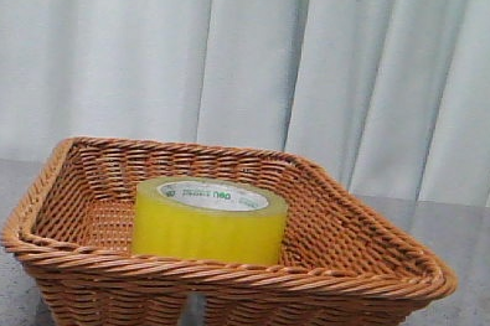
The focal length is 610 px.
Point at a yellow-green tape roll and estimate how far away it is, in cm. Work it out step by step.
Position in the image: (190, 217)
Opposite edges: (135, 213), (284, 226)
Apparent span = √((284 − 135)² + (226 − 213)²) = 150 px
True span ≈ 10.3 cm
Depth = focal length × true span / apparent span = 610 × 10.3 / 150 = 41.9 cm
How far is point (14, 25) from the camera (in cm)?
72.3
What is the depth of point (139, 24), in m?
0.727
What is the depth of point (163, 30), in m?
0.729
